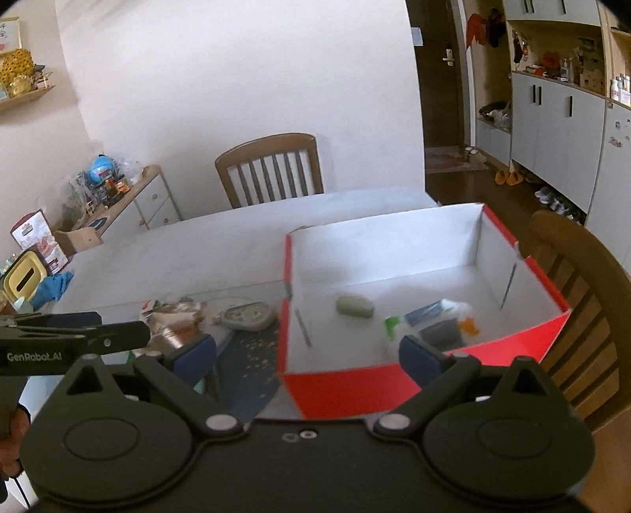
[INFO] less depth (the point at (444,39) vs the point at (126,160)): The point at (126,160).
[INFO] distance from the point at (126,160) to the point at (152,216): 38.5 cm.
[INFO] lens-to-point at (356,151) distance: 127.3 cm.
